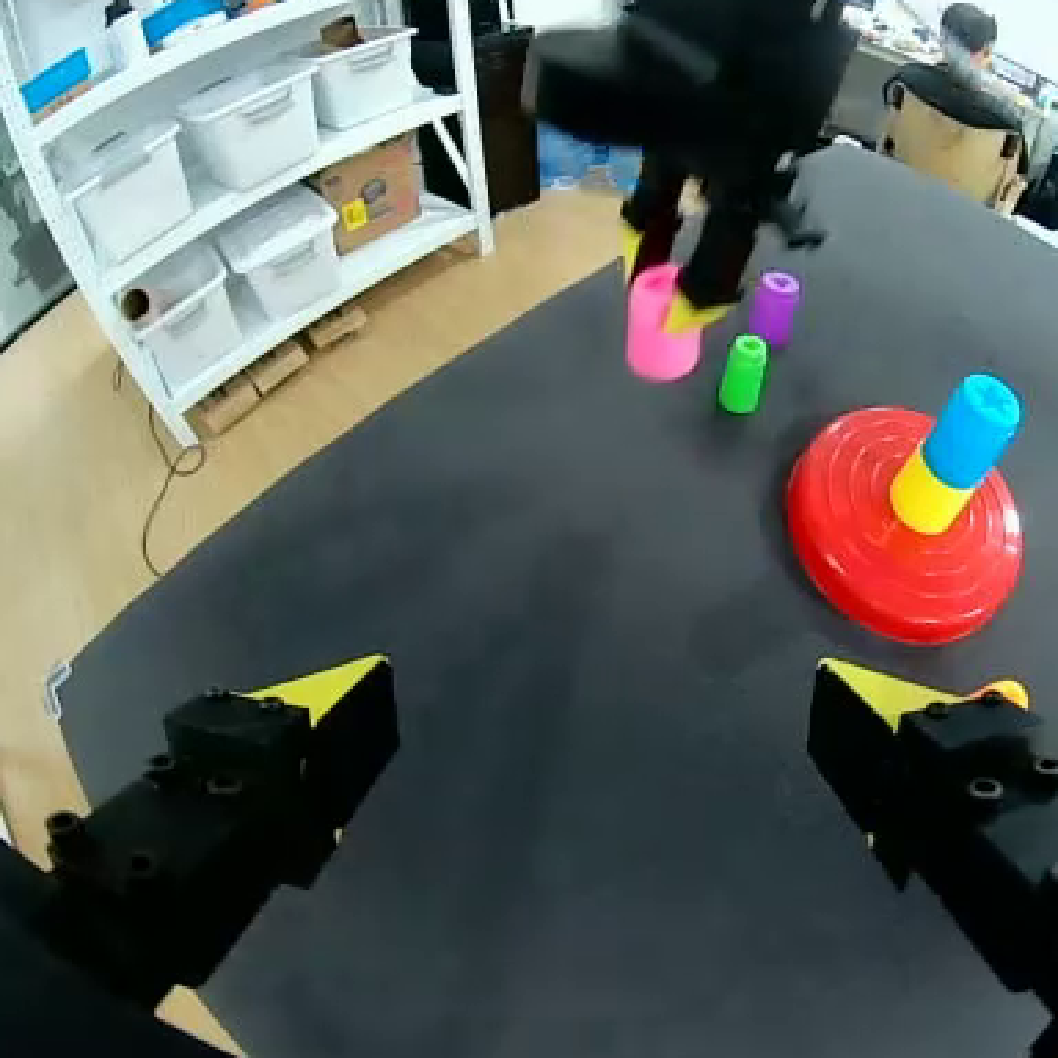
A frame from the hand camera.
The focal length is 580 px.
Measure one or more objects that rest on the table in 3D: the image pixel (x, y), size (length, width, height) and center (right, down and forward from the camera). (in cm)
1. green cylinder: [742, 381], [2.8, 2.6, 5.2], [14.7, -10.4, 37.2] cm

